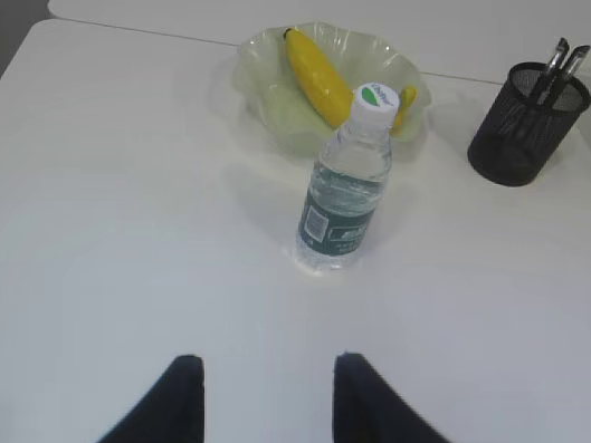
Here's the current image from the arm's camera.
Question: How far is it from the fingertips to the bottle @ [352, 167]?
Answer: 12.4 in

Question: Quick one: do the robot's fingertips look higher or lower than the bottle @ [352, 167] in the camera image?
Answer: lower

